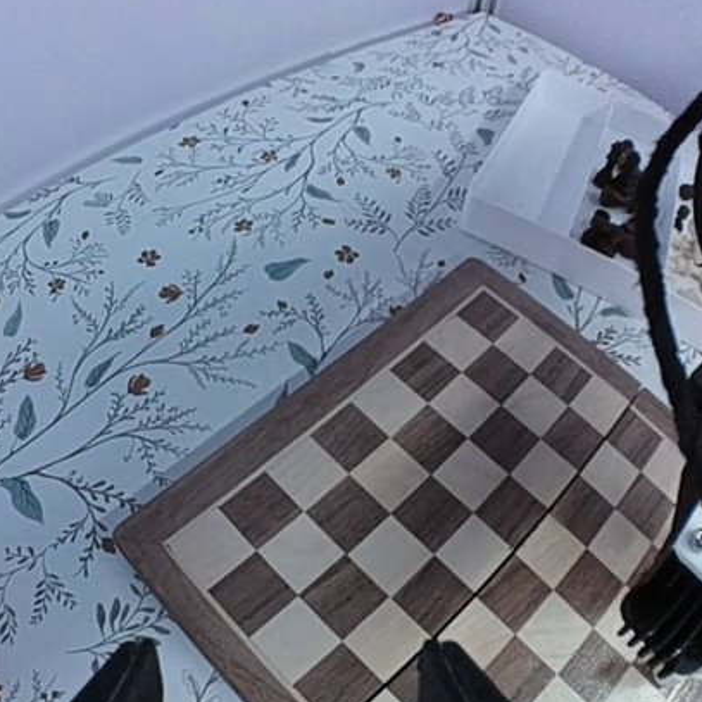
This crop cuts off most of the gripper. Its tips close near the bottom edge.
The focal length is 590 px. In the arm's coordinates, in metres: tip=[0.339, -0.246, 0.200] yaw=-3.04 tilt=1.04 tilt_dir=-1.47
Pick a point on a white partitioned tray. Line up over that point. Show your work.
White partitioned tray: at (532, 199)
Going straight down, the gripper lands at: (288, 699)
Error right in the picture: about 0.201 m
Error up in the picture: about 0.358 m
Picture right, in the arm's axes = (cos(yaw), sin(yaw)) = (cos(-3.04), sin(-3.04)) = (-0.995, -0.101)
Picture up, in the arm's axes = (-sin(yaw), cos(yaw)) = (0.101, -0.995)
Move = error right * picture right + error up * picture up = 0.201 * (-0.995, -0.101) + 0.358 * (0.101, -0.995) = (-0.164, -0.377) m
Goal = tip + move = (0.339, -0.246) + (-0.164, -0.377) = (0.175, -0.623) m
Length of the move = sqrt((-0.164)^2 + (-0.377)^2) = 0.411 m
Already lined up (within 0.02 m)? 0.411 >= 0.02, so no
